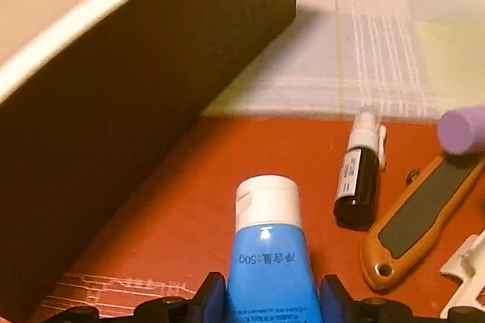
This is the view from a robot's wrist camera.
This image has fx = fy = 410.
For someone standing across from the camera and looking straight back at it, is the small black bottle at pixel 359,173 to the right or left of the white cap at pixel 264,200?
left
Scanning the picture right to left like Arabic text, which would you reach first, the small black bottle at pixel 359,173 or the white cap at pixel 264,200?
the small black bottle
